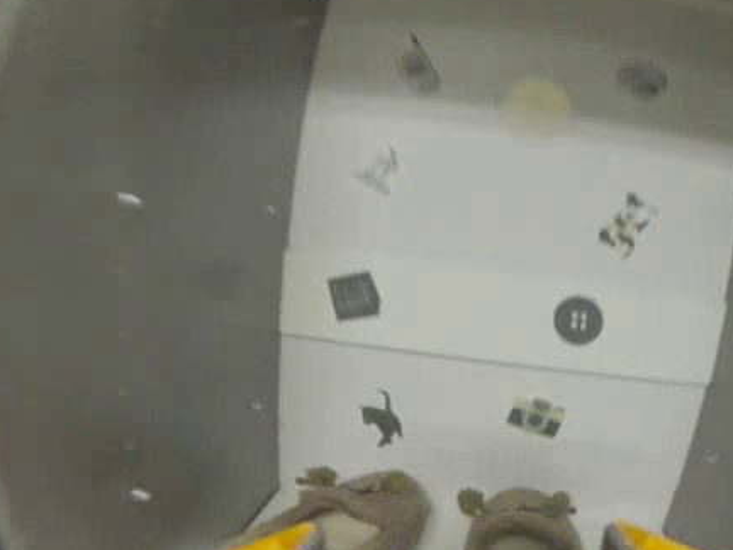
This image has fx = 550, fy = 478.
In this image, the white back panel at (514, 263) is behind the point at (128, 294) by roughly 13.4 cm.
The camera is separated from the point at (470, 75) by 37.6 cm.
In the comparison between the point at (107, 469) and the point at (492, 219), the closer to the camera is the point at (107, 469).
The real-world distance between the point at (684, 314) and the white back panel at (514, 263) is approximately 13.4 cm.
